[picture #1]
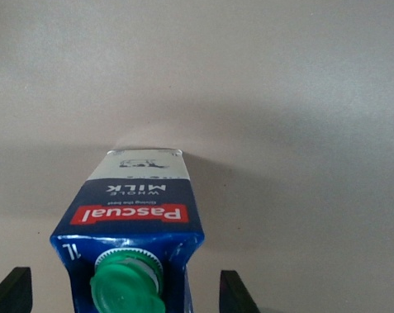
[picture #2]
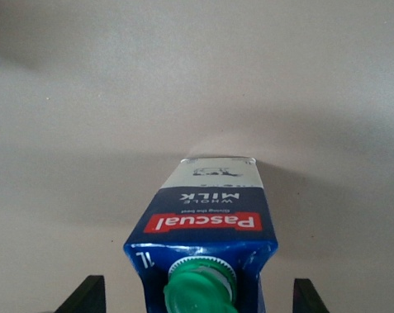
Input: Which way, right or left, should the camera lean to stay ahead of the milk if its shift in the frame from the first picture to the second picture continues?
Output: right
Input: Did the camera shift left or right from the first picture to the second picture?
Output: left
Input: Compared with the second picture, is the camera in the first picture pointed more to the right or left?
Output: right
